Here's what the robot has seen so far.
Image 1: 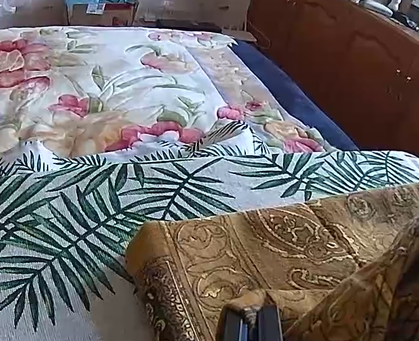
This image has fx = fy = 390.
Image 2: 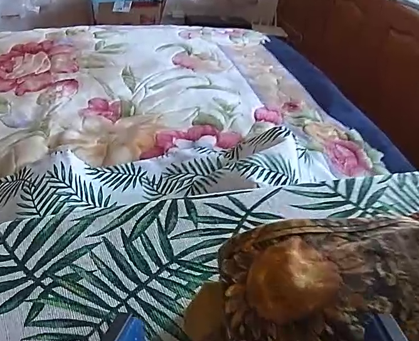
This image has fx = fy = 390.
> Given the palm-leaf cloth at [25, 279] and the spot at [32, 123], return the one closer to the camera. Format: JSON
{"value": "palm-leaf cloth at [25, 279]"}
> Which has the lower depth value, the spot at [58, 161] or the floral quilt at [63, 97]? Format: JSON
{"value": "spot at [58, 161]"}
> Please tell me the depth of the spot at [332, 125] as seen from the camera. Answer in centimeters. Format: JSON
{"value_cm": 82.8}
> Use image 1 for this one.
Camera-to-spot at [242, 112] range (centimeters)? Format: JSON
{"value_cm": 86.7}
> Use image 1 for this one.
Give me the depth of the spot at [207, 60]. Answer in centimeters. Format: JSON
{"value_cm": 108.4}
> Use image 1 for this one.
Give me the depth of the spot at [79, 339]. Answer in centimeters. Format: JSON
{"value_cm": 14.9}
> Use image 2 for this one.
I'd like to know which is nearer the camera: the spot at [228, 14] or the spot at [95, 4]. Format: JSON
{"value": "spot at [95, 4]"}
